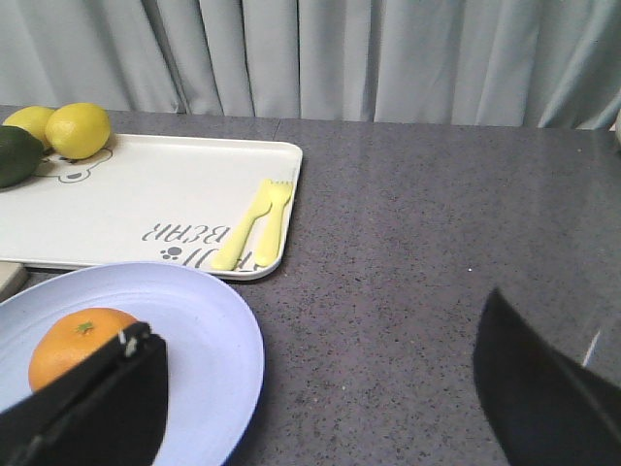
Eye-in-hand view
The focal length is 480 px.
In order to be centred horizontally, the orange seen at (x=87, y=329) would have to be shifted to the right.
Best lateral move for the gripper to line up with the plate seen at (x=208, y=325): left.
